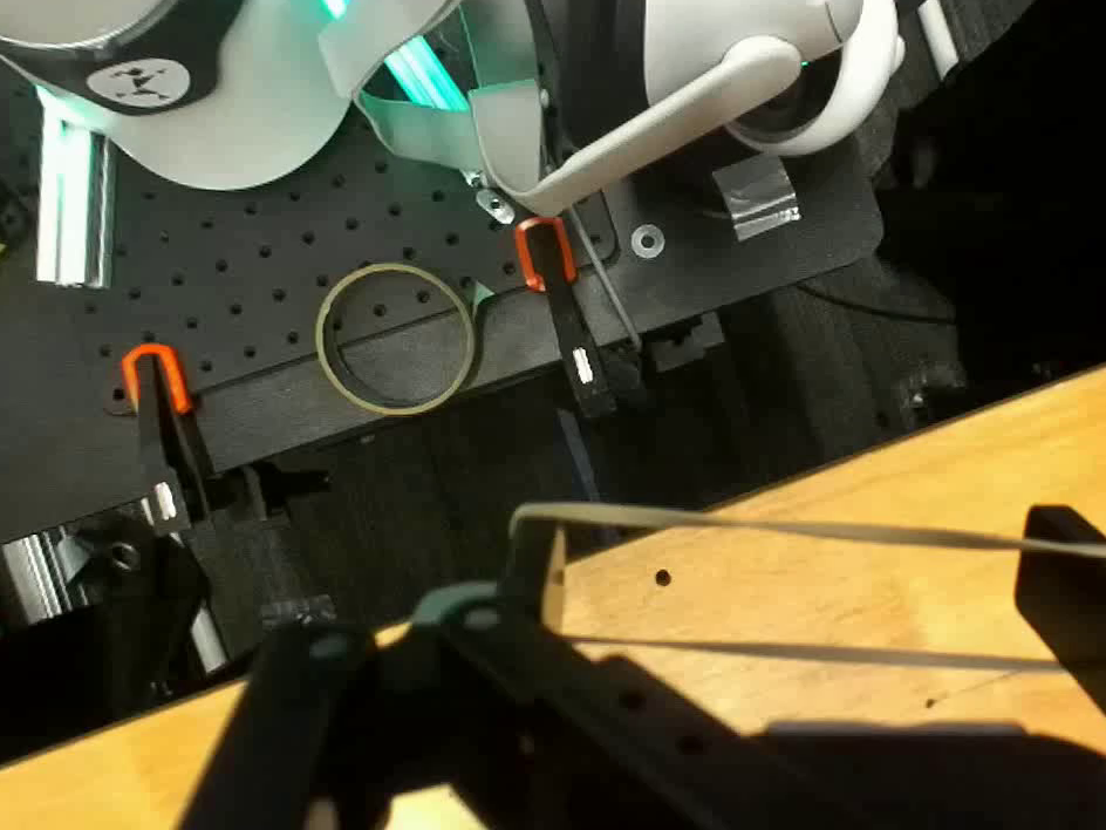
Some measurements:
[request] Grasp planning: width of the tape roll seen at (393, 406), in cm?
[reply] ~9.3 centimetres.
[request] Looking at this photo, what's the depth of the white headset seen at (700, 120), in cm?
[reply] ~33.7 centimetres.
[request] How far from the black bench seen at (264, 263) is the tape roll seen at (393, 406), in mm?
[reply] ~113 millimetres.
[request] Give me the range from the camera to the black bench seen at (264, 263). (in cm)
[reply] ~50.5 centimetres.
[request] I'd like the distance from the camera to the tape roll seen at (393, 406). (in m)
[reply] ~0.509 metres.
